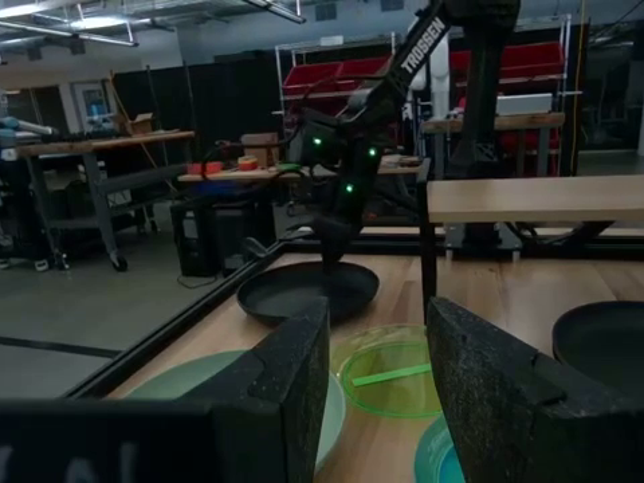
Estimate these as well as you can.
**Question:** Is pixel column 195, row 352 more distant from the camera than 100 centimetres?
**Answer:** No

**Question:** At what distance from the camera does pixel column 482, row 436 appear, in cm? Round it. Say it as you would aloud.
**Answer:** Seven centimetres

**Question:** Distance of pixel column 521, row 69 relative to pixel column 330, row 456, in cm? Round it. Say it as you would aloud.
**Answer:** Three hundred ninety-four centimetres

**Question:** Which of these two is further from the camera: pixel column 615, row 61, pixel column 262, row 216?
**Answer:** Pixel column 615, row 61

